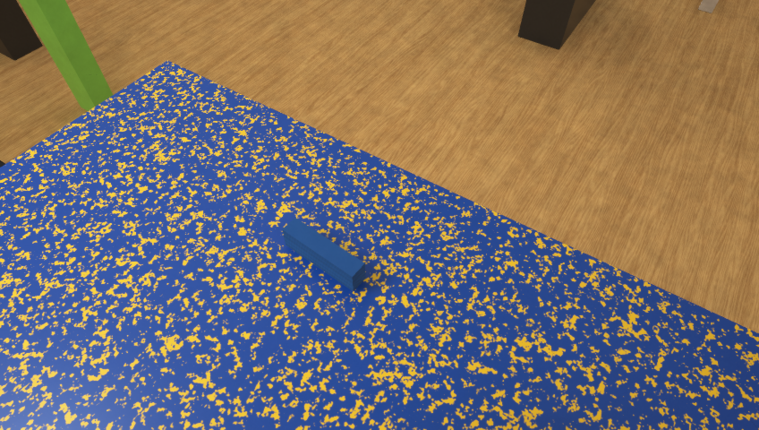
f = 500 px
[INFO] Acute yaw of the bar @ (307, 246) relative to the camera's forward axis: 53°
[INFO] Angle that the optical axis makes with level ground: 51°
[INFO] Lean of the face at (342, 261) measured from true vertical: 90°
